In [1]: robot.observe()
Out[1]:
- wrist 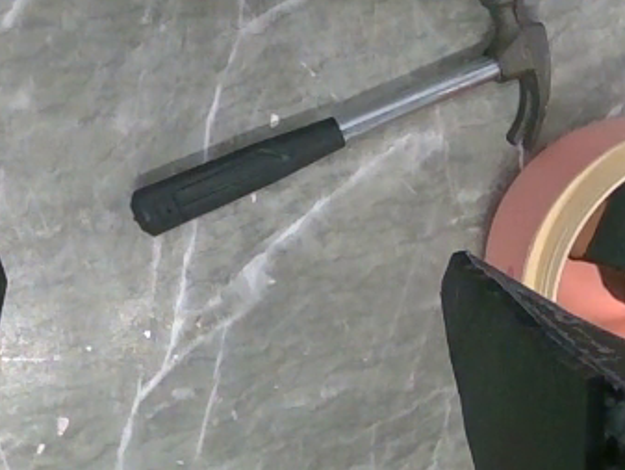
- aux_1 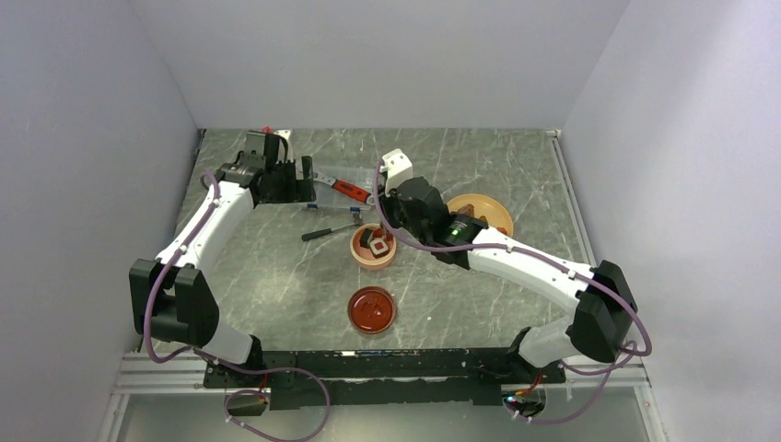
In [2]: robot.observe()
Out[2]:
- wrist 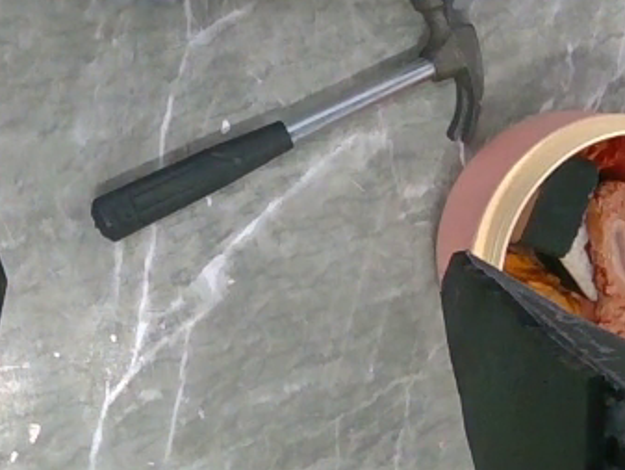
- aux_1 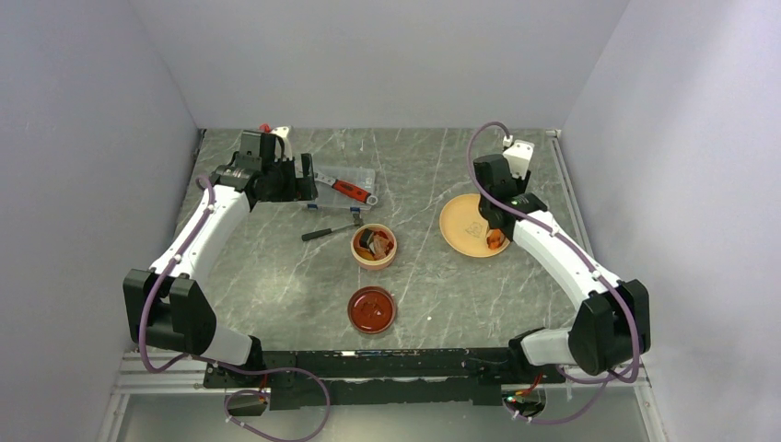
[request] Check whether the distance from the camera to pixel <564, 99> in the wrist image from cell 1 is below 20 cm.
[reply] no
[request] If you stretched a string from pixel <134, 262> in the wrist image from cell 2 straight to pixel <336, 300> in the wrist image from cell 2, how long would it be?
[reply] 8.7 cm
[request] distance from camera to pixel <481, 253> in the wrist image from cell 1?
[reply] 33.7 cm
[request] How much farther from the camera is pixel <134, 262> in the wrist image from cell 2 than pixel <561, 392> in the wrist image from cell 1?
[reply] 22.0 cm
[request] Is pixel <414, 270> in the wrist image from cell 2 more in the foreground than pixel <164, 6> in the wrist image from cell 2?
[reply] no
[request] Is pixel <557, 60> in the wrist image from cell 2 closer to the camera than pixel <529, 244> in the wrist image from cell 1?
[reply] no
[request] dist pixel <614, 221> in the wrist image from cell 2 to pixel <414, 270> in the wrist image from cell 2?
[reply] 8.3 cm
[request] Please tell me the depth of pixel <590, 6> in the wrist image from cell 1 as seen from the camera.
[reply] 31.8 cm
